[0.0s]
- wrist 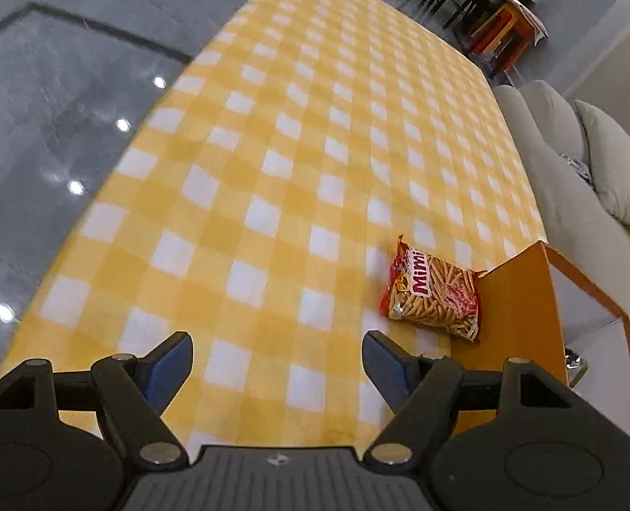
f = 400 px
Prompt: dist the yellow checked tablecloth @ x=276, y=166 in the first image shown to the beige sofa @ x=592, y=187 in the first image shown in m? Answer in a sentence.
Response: The vector from the yellow checked tablecloth @ x=276, y=166 in the first image shown to the beige sofa @ x=592, y=187 in the first image shown has a length of 1.084 m.

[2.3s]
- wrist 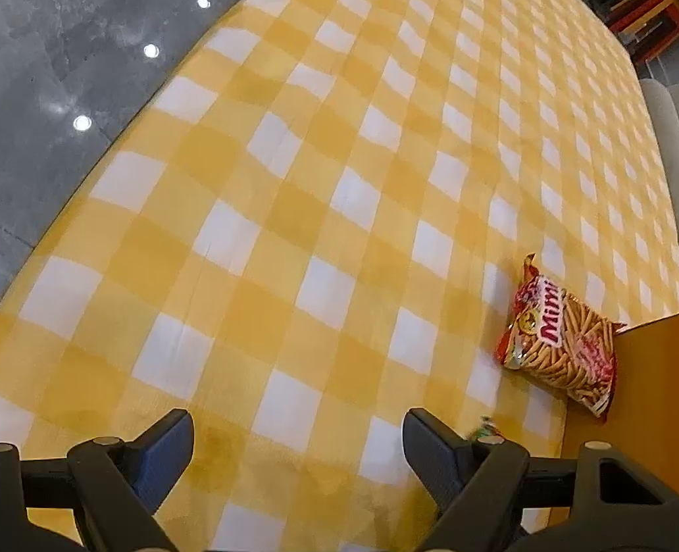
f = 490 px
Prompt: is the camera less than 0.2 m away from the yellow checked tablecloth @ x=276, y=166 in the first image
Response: No.

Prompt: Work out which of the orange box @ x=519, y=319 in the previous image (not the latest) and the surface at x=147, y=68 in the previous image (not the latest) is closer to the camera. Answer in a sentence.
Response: Of the orange box @ x=519, y=319 in the previous image (not the latest) and the surface at x=147, y=68 in the previous image (not the latest), the shallower in depth is the orange box @ x=519, y=319 in the previous image (not the latest).

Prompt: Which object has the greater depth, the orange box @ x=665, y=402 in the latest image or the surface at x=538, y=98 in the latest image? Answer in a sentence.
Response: Of the orange box @ x=665, y=402 in the latest image and the surface at x=538, y=98 in the latest image, the one farther from the camera is the surface at x=538, y=98 in the latest image.

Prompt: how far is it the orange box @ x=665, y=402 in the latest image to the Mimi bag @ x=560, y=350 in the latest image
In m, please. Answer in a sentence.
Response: Taking depth into account, the orange box @ x=665, y=402 in the latest image and the Mimi bag @ x=560, y=350 in the latest image are 0.075 m apart.

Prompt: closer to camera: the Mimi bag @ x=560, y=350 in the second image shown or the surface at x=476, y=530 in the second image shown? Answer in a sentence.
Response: Comparing the Mimi bag @ x=560, y=350 in the second image shown and the surface at x=476, y=530 in the second image shown, the smaller distance from the camera belongs to the surface at x=476, y=530 in the second image shown.

